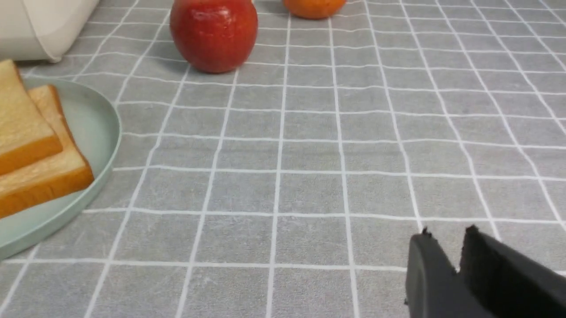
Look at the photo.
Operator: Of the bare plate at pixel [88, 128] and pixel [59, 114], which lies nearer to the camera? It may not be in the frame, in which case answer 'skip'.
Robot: skip
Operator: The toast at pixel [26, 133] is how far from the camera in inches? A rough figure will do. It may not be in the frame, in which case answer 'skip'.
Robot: 11
